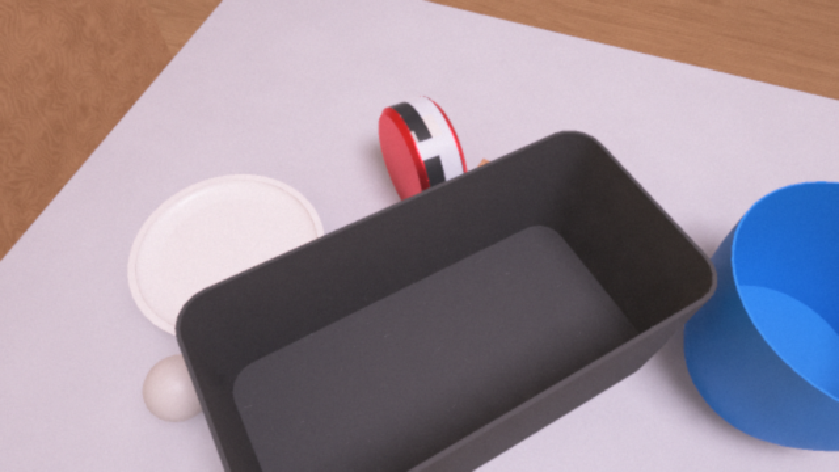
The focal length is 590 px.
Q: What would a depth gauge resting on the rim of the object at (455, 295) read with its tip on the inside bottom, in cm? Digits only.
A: 10.3
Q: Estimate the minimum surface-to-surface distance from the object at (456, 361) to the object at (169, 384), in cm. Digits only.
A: 0.6
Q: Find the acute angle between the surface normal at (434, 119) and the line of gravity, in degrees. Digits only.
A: 6
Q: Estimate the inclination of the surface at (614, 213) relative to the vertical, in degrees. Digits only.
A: 0
